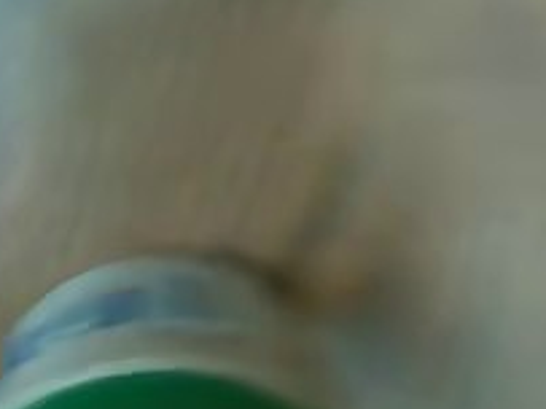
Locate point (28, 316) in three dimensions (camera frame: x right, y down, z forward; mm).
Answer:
(-47, 21, 164)

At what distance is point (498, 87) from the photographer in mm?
165

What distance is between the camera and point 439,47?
0.16 m

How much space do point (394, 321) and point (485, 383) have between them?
0.91 inches

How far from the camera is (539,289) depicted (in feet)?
0.57

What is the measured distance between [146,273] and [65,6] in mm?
51

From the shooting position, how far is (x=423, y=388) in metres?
0.17

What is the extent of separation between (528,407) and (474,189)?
0.05m

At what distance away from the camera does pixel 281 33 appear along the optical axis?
16.0 centimetres

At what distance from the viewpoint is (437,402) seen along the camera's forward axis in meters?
0.18

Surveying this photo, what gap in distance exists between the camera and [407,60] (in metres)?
0.16

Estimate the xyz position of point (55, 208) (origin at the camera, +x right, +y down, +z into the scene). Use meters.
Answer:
(-0.041, 0.001, 0.161)

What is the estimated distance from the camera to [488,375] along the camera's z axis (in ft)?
0.58

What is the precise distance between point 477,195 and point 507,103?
1.8 centimetres

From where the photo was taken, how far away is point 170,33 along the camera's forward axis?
0.518 ft

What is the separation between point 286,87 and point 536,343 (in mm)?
71

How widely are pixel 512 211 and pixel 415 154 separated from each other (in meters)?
0.02

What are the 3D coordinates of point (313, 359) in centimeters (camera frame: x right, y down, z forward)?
(0.8, 3.1, 17.1)
